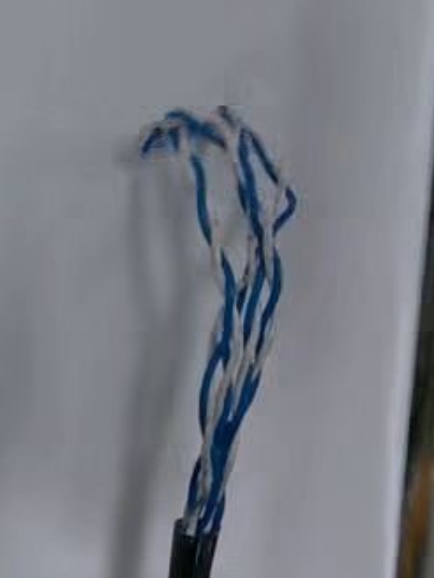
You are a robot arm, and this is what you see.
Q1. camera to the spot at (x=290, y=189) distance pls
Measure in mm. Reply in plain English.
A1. Relative to the camera, the spot at (x=290, y=189) sits at a depth of 113 mm.

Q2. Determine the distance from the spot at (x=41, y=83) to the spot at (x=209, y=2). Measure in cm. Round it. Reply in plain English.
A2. The actual distance between the spot at (x=41, y=83) and the spot at (x=209, y=2) is close to 3 cm.

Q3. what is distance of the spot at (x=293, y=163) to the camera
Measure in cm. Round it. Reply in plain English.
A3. The distance from the camera to the spot at (x=293, y=163) is 11 cm.

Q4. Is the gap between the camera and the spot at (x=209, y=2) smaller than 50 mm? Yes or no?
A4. No.

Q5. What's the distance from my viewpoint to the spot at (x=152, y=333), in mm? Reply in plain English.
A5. From the lens, the spot at (x=152, y=333) is about 114 mm away.

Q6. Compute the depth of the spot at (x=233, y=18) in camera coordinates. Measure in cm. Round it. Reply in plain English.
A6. The spot at (x=233, y=18) appears at a camera distance of 11 cm.

